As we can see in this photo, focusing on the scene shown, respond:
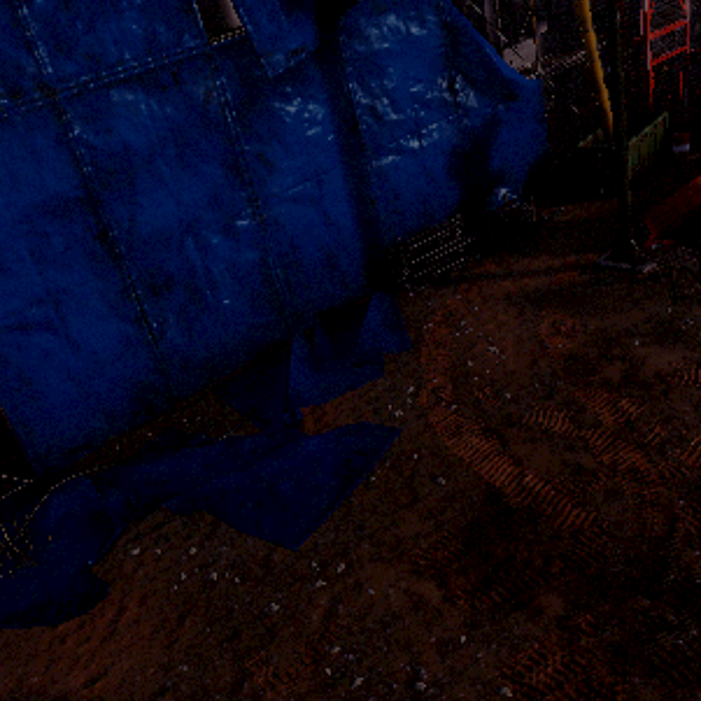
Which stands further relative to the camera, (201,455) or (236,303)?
(236,303)

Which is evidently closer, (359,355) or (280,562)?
(280,562)

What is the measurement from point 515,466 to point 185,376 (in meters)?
9.47

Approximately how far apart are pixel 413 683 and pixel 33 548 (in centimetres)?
898

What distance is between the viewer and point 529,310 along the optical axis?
19.7 m

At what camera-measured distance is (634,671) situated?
9926mm

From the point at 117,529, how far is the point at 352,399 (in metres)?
6.13

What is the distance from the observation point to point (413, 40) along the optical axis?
22.1 m

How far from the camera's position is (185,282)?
19119 mm

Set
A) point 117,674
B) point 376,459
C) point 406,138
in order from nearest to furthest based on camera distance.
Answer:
1. point 117,674
2. point 376,459
3. point 406,138

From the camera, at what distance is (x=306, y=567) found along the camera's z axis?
13.0 m

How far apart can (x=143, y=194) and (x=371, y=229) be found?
7334 mm

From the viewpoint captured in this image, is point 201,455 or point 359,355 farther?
point 359,355

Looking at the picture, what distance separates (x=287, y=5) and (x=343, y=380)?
9.43m

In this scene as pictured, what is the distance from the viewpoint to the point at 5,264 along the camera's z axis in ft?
53.4

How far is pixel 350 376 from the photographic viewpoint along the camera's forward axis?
61.4 ft

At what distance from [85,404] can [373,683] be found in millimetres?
10737

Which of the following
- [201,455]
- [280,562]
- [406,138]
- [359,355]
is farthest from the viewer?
[406,138]

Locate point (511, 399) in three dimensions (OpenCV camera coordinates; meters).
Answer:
(3.45, 1.10, 16.25)

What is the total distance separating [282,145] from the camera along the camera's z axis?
20.1 metres

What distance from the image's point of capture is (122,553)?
1458cm

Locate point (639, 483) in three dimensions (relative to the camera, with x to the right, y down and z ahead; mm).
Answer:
(4994, 2342, 13050)

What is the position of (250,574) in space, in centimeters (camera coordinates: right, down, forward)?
(-182, 406, 1319)
